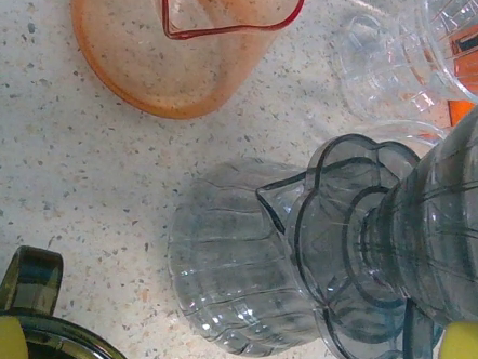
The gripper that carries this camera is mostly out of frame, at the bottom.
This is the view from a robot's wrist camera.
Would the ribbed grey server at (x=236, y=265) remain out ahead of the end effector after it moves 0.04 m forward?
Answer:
yep
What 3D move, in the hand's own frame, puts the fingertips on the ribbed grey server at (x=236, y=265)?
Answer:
right 0.002 m, down 0.041 m and forward 0.082 m
